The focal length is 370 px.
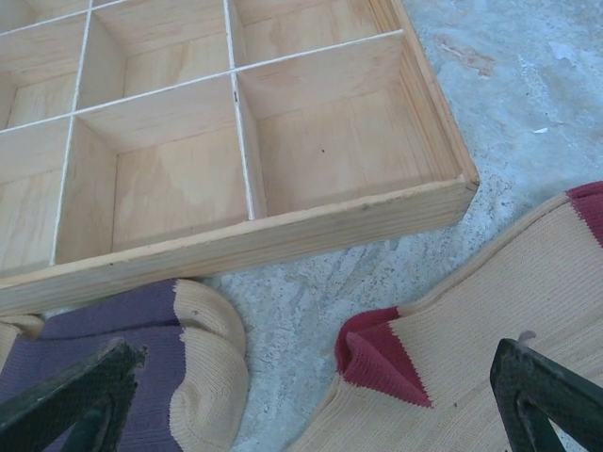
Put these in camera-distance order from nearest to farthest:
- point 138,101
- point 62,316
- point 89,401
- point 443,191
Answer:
point 89,401 → point 443,191 → point 62,316 → point 138,101

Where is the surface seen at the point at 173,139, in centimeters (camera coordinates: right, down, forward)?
(-9.7, -6.4, 27.3)

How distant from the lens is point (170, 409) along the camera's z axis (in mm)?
183

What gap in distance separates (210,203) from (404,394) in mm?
163

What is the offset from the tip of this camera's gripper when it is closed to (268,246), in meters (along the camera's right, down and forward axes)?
(-0.022, -0.024, 0.105)

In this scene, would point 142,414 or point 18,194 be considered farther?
point 18,194

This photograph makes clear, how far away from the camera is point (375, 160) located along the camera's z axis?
24.0 cm

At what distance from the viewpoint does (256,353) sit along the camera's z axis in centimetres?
20.5

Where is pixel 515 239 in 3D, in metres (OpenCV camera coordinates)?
(0.118, 0.007, 0.205)

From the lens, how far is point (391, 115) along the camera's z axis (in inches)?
9.95

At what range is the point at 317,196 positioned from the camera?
0.776ft

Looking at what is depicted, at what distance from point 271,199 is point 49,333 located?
0.495ft

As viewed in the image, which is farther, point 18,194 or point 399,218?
point 18,194

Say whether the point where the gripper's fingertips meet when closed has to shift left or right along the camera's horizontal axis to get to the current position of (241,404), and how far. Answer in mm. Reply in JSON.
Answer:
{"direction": "left", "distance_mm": 35}

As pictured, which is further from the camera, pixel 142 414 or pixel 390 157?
pixel 390 157

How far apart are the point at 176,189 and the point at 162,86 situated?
0.106 metres

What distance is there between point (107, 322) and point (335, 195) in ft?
0.509

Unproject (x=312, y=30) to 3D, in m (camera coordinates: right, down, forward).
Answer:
(0.006, -0.161, 0.301)

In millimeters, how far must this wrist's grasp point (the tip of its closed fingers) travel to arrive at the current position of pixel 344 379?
92

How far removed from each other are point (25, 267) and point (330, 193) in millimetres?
214

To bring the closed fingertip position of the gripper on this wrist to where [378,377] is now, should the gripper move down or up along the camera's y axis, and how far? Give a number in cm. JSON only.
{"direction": "down", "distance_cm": 3.6}

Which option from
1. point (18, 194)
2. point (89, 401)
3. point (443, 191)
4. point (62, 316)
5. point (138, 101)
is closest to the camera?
point (89, 401)

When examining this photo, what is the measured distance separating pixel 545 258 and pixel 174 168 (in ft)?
0.791

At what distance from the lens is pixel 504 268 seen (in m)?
0.201

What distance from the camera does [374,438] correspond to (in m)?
0.178

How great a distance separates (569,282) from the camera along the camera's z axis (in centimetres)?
19.2

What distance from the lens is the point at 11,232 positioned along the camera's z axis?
0.870ft
